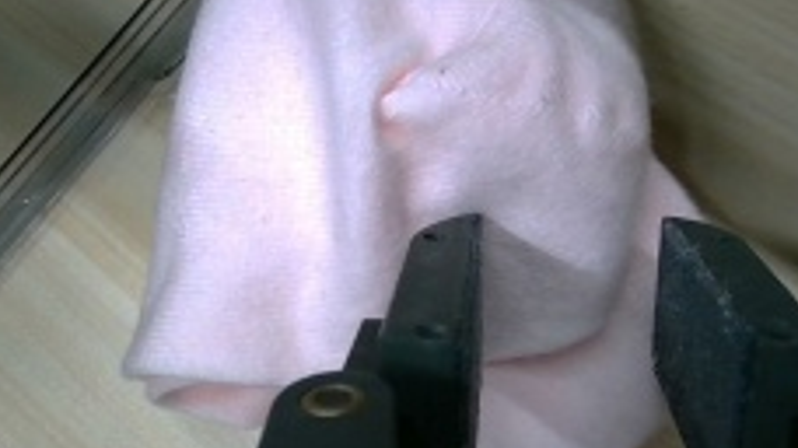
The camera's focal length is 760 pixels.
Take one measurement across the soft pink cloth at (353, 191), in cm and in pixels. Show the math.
Actual size ≈ 6.9 cm
Edge pixels: (170, 156), (651, 249)
Apparent size = √((651 - 170)² + (249 - 156)²) = 490 px
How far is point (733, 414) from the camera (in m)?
0.073
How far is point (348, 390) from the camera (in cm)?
6.8
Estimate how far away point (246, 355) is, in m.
0.103
